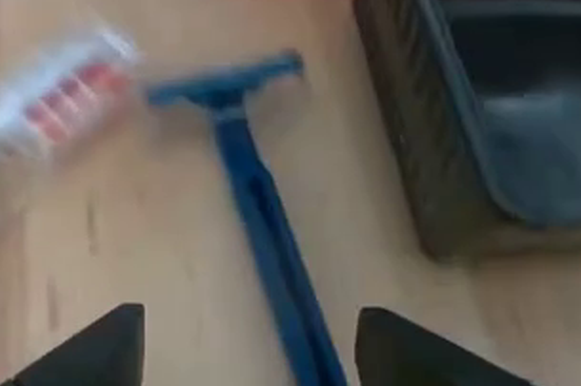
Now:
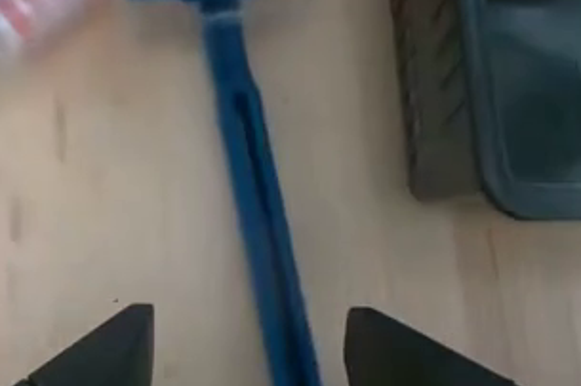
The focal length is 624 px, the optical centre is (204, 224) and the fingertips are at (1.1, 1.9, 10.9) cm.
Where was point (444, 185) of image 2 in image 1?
[451, 230]
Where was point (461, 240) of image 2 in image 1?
[481, 299]
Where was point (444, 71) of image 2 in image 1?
[435, 128]
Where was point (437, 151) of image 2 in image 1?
[439, 198]
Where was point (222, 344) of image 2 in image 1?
out of view
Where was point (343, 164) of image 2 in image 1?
[356, 235]
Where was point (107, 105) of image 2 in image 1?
[133, 200]
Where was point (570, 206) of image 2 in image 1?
[568, 206]
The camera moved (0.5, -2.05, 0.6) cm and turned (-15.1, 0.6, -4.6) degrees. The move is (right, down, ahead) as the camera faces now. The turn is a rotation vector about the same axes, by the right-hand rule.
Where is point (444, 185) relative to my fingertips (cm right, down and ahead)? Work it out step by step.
In image 1: (451, 230)
Lens distortion: small
Without the rotation = (451, 230) rotated by (15.1, -0.6, 4.6) degrees = (456, 83)
Disparity in y = 83 − 185 = -102 px
Pixels from centre = 83 − 224 = -141 px
Depth = (focal length × move down − pixels from centre × move ahead) / disparity = (624 × (-2.05) − (-141) × 0.6) / (-102) = (-1279.2 − (-84.6)) / (-102) = -1194.6 / (-102) = 11.7 cm
Right of the camera = (x − centre x) × depth / focal length = (444 − 204) × 11.7 / 624 = 4.5 cm
Down from the camera = (y − centre y) × depth / focal length = (185 − 224) × 11.7 / 624 = -0.7 cm
Offset = (right, down, depth) − fingertips = (4.5, -0.7, 11.7) − (1.1, 1.9, 10.9) = (3.4, -2.6, 0.8) cm
If I closed now, would that point be between the fingertips? no
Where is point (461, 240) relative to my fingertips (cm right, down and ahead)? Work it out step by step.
In image 1: (481, 299)
Lens distortion: small
Without the rotation = (481, 299) rotated by (15.1, -0.6, 4.6) degrees = (473, 156)
Disparity in y = 156 − 240 = -84 px
Pixels from centre = 156 − 224 = -68 px
Depth = (focal length × move down − pixels from centre × move ahead) / disparity = (624 × (-2.05) − (-68) × 0.6) / (-84) = (-1279.2 − (-40.8)) / (-84) = -1238.4 / (-84) = 14.7 cm
Right of the camera = (x − centre x) × depth / focal length = (461 − 204) × 14.7 / 624 = 6.1 cm
Down from the camera = (y − centre y) × depth / focal length = (240 − 224) × 14.7 / 624 = 0.4 cm
Offset = (right, down, depth) − fingertips = (6.1, 0.4, 14.7) − (1.1, 1.9, 10.9) = (5.0, -1.5, 3.8) cm
If I closed now, would that point be between the fingertips? no
